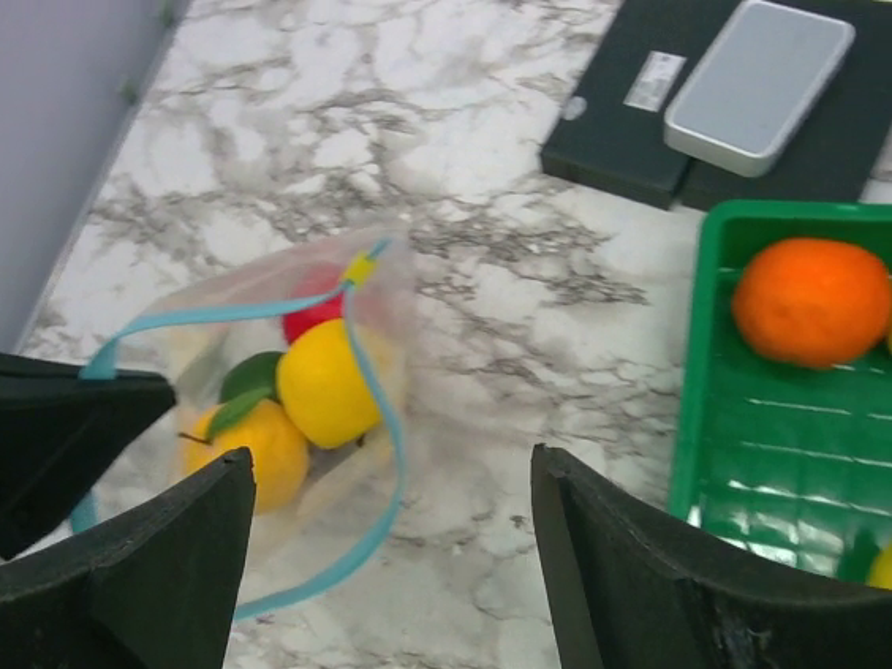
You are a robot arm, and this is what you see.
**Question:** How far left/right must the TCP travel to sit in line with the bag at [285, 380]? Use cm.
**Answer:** 7.1 centimeters left

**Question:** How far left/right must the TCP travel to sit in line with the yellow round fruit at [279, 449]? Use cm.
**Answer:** 7.7 centimeters left

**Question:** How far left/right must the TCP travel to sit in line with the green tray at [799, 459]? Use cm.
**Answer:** 23.0 centimeters right

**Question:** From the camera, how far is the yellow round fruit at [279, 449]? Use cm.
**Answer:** 36.8 centimeters

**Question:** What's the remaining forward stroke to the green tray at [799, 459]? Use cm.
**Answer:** 11.7 centimeters

